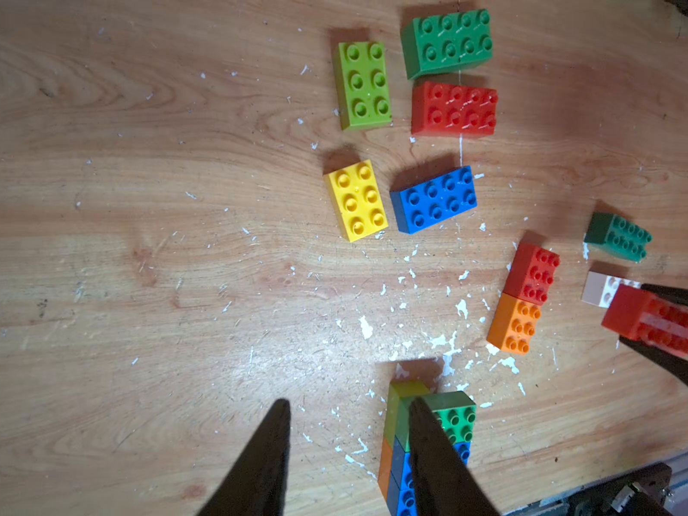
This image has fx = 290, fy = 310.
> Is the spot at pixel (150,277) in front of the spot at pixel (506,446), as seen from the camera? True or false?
true
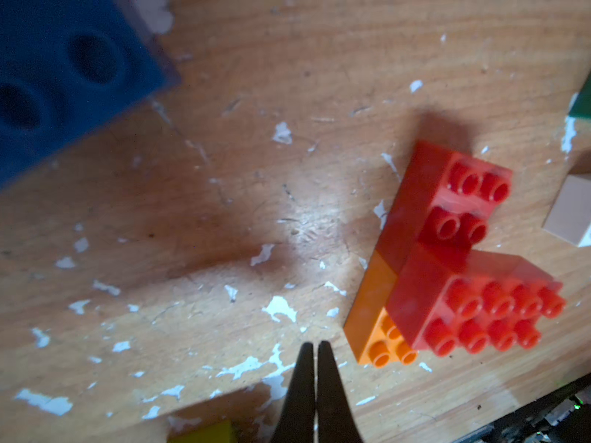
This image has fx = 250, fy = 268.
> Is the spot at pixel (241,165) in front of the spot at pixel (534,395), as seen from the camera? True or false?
true
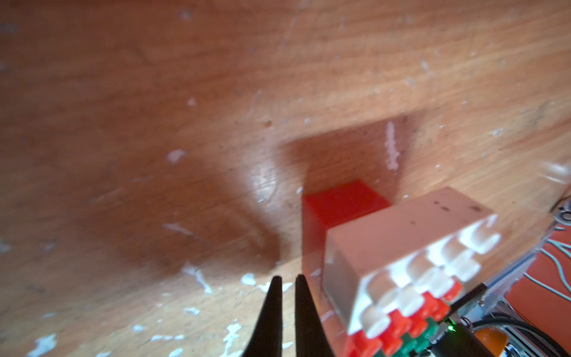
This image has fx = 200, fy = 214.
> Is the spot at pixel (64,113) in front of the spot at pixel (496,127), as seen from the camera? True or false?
true
